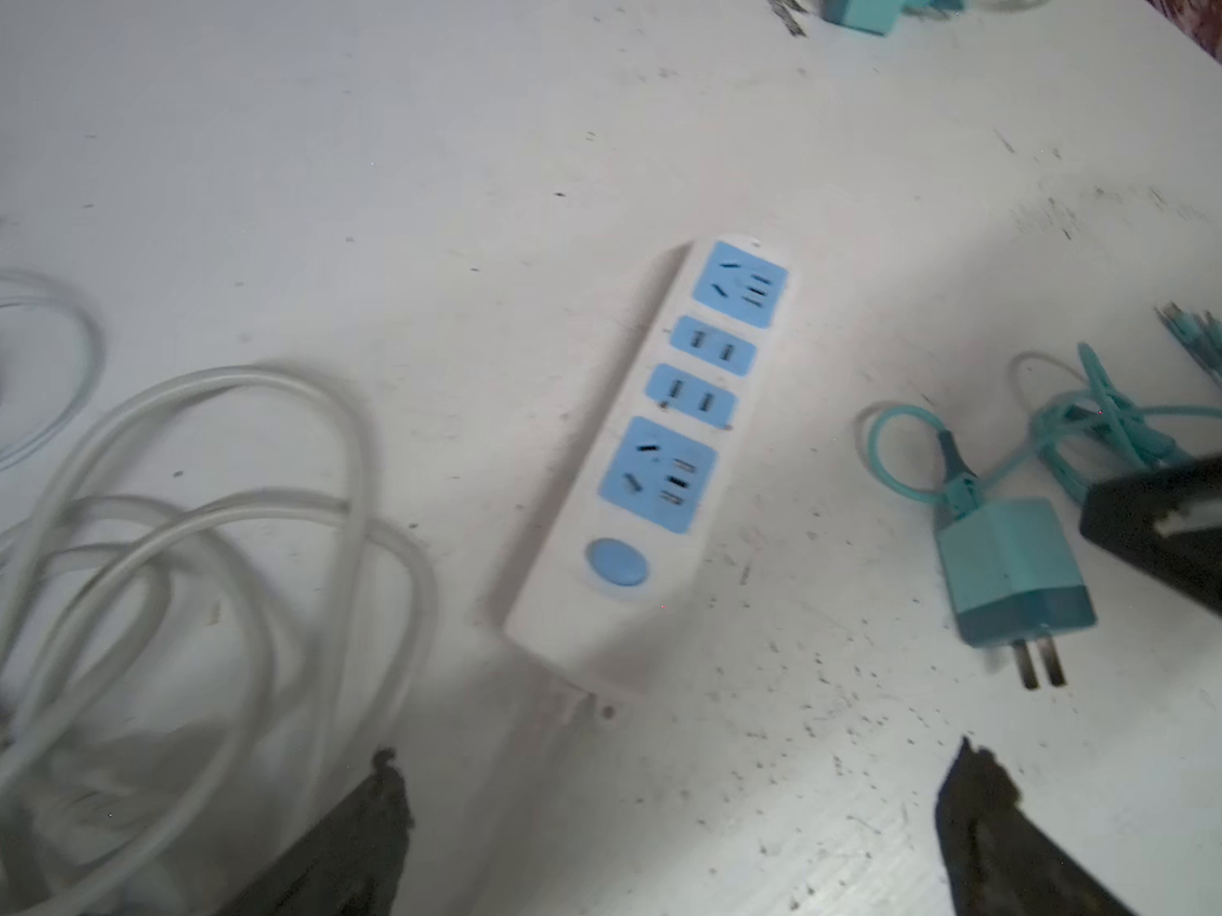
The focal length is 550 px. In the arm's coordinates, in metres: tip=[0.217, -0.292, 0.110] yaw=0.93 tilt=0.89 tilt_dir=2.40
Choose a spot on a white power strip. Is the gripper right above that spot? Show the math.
White power strip: pixel (598, 609)
Going straight down, the gripper lands at: (627, 767)
Error right in the image ~ -0.013 m
Error up in the image ~ 0.044 m
Image right, in the arm's axes = (cos(yaw), sin(yaw)) = (cos(0.93), sin(0.93)) = (0.598, 0.802)
Image up, in the arm's axes = (-sin(yaw), cos(yaw)) = (-0.802, 0.598)
Move = error right * image right + error up * image up = -0.013 * (0.598, 0.802) + 0.044 * (-0.802, 0.598) = (-0.043, 0.016) m
Goal = tip + move = (0.217, -0.292) + (-0.043, 0.016) = (0.174, -0.276) m
Length of the move = sqrt((-0.043)**2 + 0.016**2) = 0.046 m
Lined up (within 0.02 m)? 0.046 >= 0.02, so no
